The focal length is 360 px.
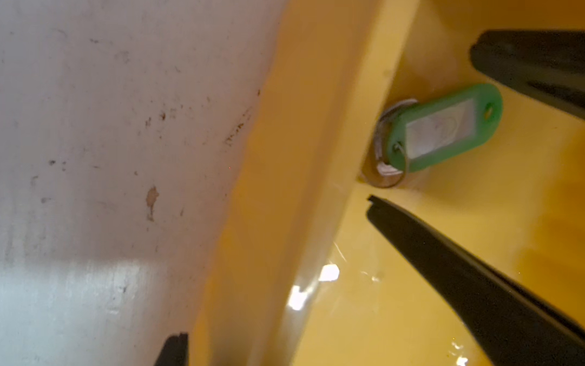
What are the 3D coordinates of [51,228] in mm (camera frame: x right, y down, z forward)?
(-72, 13, 97)

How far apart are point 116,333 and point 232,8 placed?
106 mm

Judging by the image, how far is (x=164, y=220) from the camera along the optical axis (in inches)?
4.43

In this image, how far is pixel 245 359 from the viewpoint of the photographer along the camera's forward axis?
7.6cm

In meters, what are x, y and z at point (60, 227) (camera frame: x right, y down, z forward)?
(-0.070, 0.013, 0.098)

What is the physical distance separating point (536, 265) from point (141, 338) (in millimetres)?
158

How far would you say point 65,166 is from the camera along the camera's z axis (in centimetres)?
9.3

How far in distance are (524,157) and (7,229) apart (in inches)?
7.29

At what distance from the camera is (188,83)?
4.00 inches

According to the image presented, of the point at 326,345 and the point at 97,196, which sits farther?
the point at 326,345

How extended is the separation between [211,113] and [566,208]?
0.468 feet

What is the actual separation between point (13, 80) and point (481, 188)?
0.165m

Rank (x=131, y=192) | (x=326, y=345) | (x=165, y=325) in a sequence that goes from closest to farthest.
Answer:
(x=131, y=192) → (x=165, y=325) → (x=326, y=345)

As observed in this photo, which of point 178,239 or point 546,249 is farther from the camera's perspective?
point 546,249

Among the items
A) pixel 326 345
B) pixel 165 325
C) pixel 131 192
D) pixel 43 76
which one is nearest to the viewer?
pixel 43 76

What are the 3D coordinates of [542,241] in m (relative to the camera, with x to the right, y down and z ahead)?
(0.097, 0.021, 0.173)

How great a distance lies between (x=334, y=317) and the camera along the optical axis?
0.153 meters

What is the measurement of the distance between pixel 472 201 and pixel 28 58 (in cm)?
16.1

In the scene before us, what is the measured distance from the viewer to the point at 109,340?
118mm

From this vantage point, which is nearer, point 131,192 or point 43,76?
point 43,76

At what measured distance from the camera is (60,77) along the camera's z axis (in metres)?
0.086

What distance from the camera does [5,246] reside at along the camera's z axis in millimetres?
93

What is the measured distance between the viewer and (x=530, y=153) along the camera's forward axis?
164 millimetres
